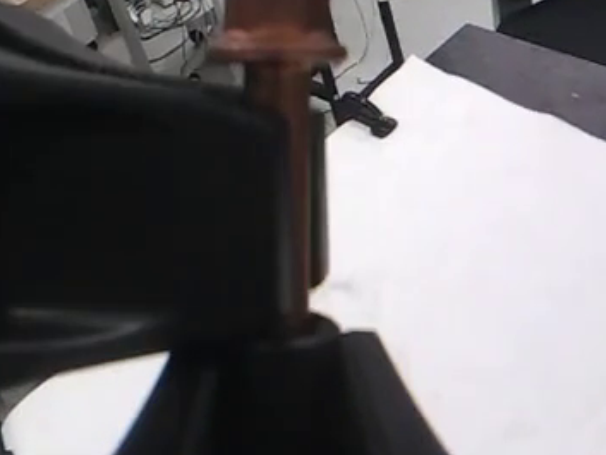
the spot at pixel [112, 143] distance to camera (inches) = 4.0
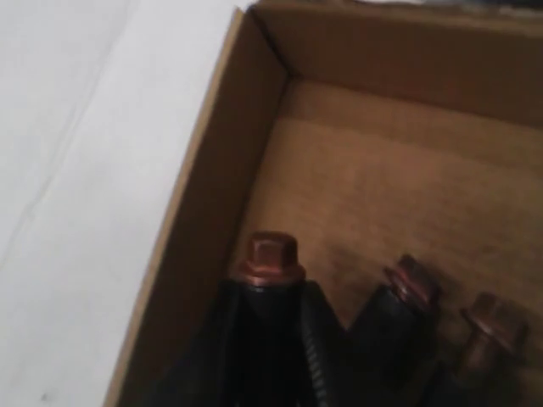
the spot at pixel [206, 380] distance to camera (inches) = 3.1
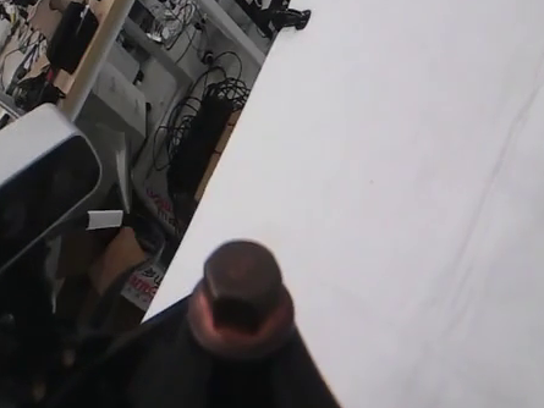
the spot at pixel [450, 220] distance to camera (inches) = 15.7
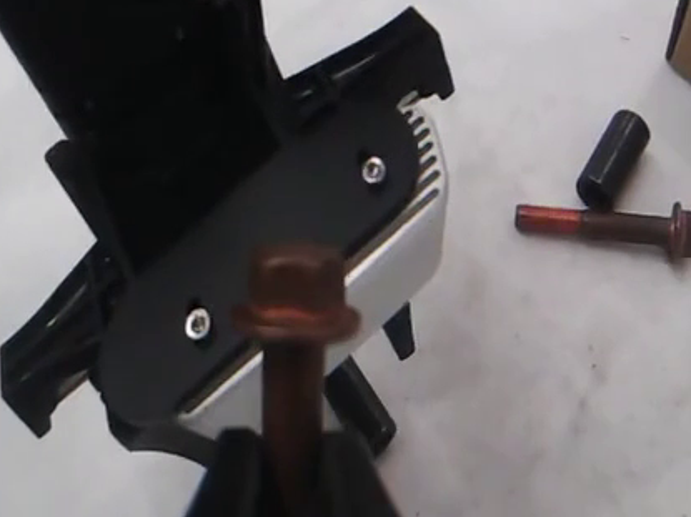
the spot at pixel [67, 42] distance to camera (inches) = 5.9
